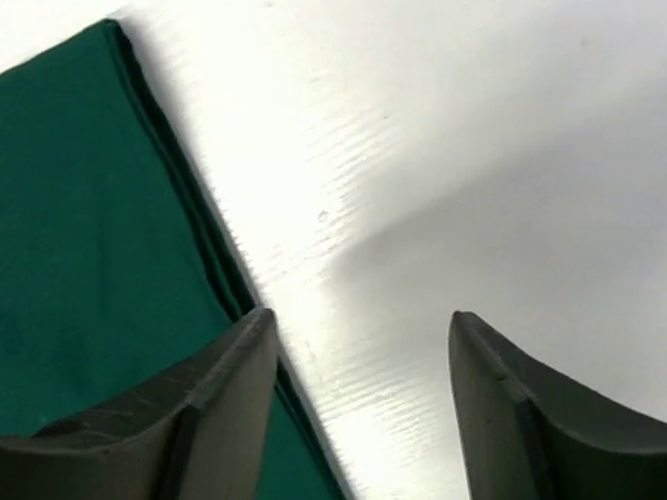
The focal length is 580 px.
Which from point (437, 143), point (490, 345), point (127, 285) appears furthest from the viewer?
point (127, 285)

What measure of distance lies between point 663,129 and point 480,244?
6.8cm

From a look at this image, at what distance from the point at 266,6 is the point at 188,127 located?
0.05 metres

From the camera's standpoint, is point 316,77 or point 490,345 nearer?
point 490,345

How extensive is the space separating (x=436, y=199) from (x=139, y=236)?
0.336 ft

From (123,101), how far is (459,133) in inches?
4.40

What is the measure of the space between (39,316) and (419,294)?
138 mm

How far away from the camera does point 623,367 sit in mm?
189

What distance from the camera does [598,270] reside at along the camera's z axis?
0.607 feet

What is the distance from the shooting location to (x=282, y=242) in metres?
0.20

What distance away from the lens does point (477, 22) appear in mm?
179

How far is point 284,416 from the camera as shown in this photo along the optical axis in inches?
8.05

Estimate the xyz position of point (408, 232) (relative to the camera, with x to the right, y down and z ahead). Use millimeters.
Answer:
(25, -5, 190)

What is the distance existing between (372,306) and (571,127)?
0.09m

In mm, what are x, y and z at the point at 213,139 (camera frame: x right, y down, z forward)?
(-40, -37, 196)

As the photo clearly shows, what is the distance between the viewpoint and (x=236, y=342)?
0.12m

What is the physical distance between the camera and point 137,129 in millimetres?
195

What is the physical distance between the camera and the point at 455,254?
0.621ft

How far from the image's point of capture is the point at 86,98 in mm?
196

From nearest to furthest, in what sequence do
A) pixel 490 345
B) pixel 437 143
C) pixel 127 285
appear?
pixel 490 345 < pixel 437 143 < pixel 127 285

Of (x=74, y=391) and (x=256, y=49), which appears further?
(x=74, y=391)

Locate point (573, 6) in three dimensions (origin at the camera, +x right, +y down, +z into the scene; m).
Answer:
(0.075, -0.076, 0.174)
